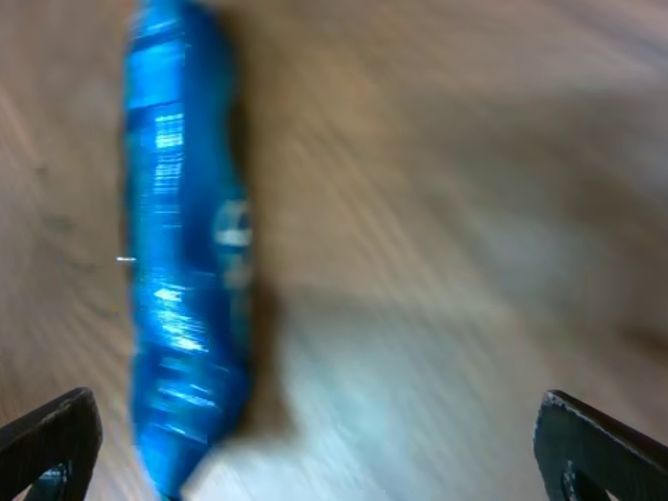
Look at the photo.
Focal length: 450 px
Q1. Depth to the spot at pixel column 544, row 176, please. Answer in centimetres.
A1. Maybe 13.0 cm.

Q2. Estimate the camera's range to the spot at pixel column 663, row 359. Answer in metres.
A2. It's about 0.118 m away.

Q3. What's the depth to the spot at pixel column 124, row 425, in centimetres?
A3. 22.3 cm, roughly.

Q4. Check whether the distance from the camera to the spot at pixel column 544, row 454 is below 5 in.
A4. yes

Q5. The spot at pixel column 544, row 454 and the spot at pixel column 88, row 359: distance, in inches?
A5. Approximately 8.9 in.

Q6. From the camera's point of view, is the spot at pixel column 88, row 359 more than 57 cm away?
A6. no

